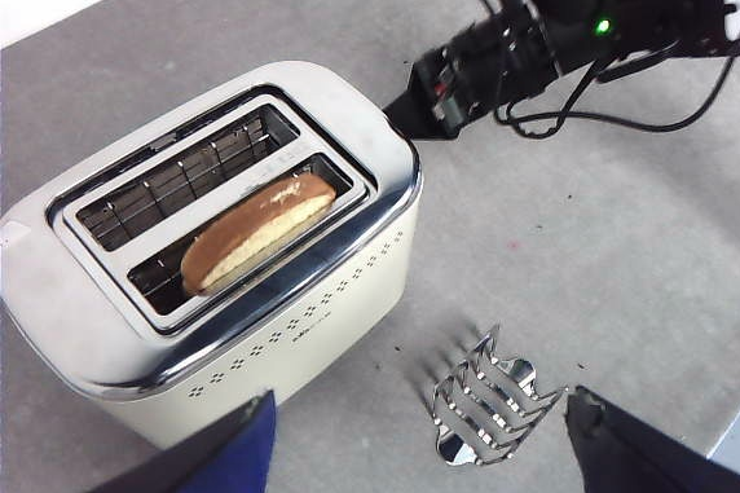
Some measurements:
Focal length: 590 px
Q1. Sideways move to line up with the rack near (489,397), please.
A1. That's 2.3 inches to the right.

Q2. Along the approach direction, how far is the rack near (489,397) past the fingertips?
A2. Estimated 13.0 inches.

Q3. For this image, determine the depth of the bread near (260,232).
A3. Maybe 13.1 inches.

Q4. What lateral offset separates the bread near (260,232) from the gripper's fingertips?
A4. My estimate is 3.6 inches to the left.

